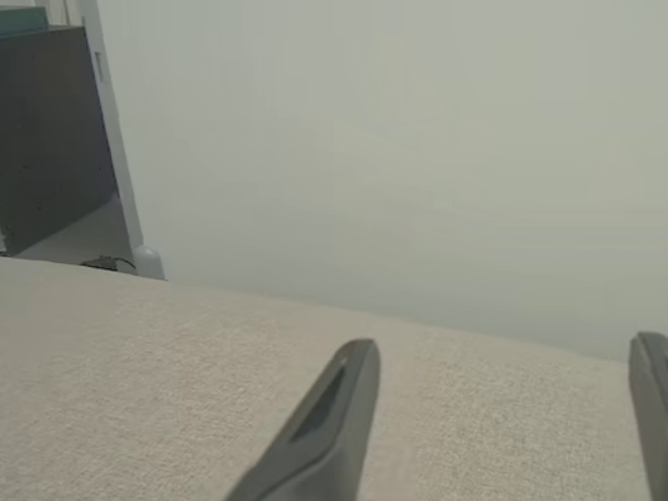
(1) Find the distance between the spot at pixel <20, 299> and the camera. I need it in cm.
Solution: 55.5 cm
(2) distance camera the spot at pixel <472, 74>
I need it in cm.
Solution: 66.9 cm
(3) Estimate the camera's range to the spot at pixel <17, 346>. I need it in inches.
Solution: 18.7 in
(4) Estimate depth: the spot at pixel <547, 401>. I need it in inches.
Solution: 14.6 in
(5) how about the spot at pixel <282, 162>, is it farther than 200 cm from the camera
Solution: nope
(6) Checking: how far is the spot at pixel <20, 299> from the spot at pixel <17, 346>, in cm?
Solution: 9.0 cm
